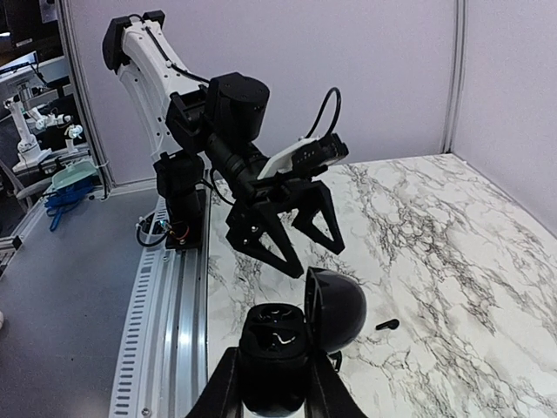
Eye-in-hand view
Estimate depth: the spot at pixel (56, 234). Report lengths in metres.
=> Close to 0.589 metres.
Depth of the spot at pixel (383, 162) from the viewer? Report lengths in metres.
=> Maybe 0.758 metres.
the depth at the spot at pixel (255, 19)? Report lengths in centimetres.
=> It's 60.6 centimetres away.
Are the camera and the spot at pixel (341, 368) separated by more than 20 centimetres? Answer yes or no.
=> Yes
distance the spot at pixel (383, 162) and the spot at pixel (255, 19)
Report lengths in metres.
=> Roughly 0.486 metres in a straight line.
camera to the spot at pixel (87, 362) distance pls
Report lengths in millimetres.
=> Estimated at 328 millimetres.
